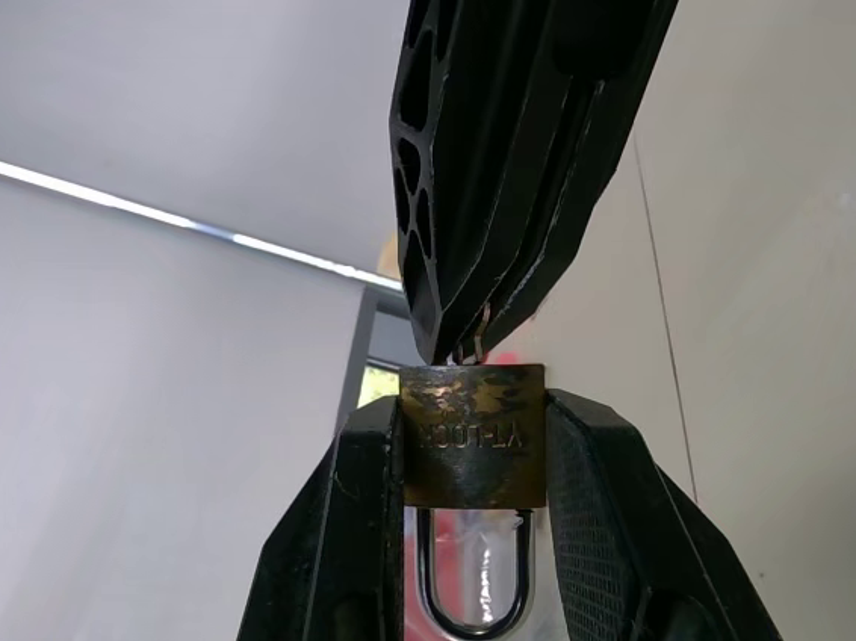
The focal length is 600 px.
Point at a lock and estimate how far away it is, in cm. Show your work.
Location: (471, 416)
Edges: (473, 366), (473, 508)
Apparent span = 508 - 366 = 142 px
True span ≈ 2.3 cm
Distance = focal length * true span / apparent span = 600 * 2.3 / 142 = 9.7 cm
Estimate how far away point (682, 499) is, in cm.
6.7
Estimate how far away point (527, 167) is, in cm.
7.7
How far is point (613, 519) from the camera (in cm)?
6.4
